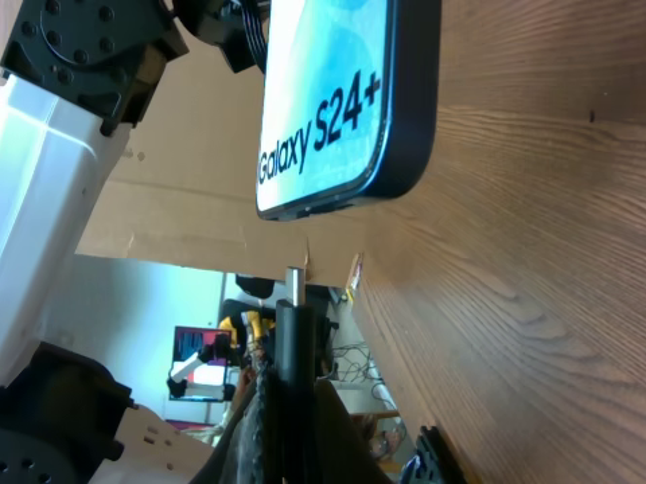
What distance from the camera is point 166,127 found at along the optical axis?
699 mm

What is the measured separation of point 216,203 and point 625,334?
0.59m

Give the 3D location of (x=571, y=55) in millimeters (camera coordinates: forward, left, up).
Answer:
(384, -215, 162)

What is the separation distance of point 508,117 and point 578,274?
0.19 meters

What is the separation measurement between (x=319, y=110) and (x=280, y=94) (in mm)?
31

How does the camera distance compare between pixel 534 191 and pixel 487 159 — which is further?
pixel 487 159

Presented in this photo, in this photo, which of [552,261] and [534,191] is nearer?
[552,261]

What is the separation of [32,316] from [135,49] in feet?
0.51

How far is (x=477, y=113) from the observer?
0.52 metres

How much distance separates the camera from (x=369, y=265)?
2.625ft

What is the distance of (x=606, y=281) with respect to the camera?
1.051 feet

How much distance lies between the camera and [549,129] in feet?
1.30

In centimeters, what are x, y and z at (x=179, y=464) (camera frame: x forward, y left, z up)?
(29.9, 10.0, -15.5)

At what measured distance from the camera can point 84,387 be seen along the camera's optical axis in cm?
28.6

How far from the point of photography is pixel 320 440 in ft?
0.22

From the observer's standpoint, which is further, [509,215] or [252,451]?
[509,215]

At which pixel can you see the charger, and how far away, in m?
(295, 291), 0.090 m

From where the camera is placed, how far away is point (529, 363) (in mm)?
382
